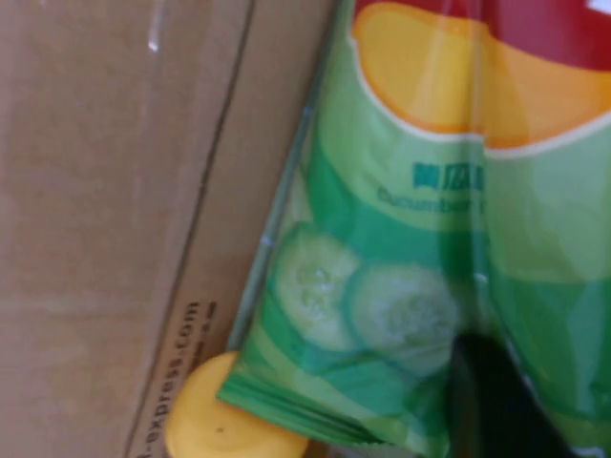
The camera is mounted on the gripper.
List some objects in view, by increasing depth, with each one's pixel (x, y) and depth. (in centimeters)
- brown cardboard box: [143, 147]; 16.4 cm
- yellow round lid: [199, 425]; 18.6 cm

